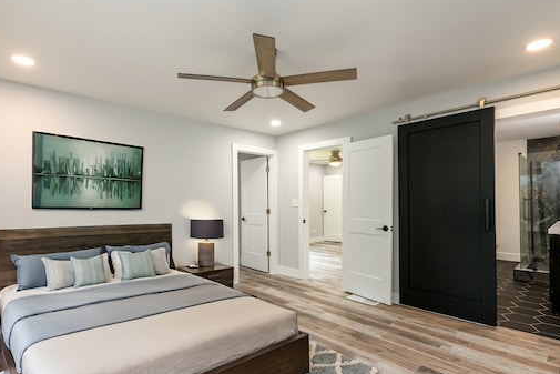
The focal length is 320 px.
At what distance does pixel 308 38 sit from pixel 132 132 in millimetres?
2666

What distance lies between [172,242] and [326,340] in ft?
8.02

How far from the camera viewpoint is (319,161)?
9602mm

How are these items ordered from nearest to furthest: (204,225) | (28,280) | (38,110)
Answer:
(28,280) → (38,110) → (204,225)

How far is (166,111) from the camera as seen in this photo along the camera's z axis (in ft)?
14.1

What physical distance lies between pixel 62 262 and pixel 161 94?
2.02 meters

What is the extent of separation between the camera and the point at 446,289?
3638 millimetres

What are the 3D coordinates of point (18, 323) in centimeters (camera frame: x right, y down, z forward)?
(-175, 91, 203)

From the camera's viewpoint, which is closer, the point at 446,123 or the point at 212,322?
the point at 212,322

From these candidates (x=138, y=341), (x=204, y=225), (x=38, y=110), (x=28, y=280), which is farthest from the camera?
(x=204, y=225)

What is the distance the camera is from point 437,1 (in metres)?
2.10

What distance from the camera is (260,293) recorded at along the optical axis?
14.8 ft

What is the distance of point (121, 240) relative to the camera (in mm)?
3800

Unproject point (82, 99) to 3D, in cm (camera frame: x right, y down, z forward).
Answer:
(-229, -100, 368)

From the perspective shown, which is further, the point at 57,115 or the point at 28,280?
the point at 57,115

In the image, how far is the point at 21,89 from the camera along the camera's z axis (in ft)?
10.8

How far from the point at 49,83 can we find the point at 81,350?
9.38 feet

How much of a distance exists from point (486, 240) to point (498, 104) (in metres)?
1.41

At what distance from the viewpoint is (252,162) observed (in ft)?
20.1

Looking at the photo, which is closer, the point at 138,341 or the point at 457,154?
the point at 138,341

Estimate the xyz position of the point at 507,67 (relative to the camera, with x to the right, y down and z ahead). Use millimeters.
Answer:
(2104, -1101, 3080)

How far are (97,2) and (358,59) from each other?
6.57 ft

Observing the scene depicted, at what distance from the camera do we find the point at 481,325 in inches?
131
